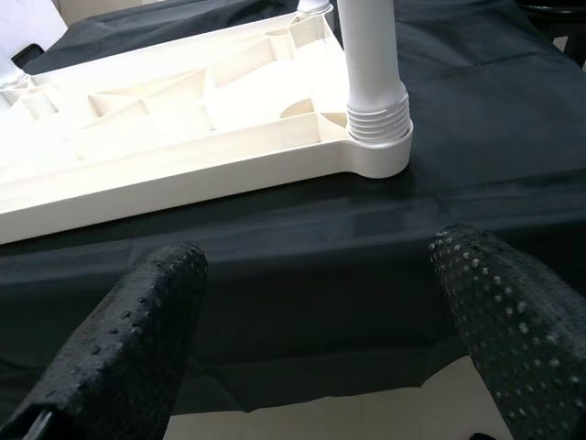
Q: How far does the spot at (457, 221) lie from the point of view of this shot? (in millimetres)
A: roughly 289 mm
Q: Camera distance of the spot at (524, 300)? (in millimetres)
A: roughly 67 mm
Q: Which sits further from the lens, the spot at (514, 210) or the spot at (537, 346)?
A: the spot at (514, 210)
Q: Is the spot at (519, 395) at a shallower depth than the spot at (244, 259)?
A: yes
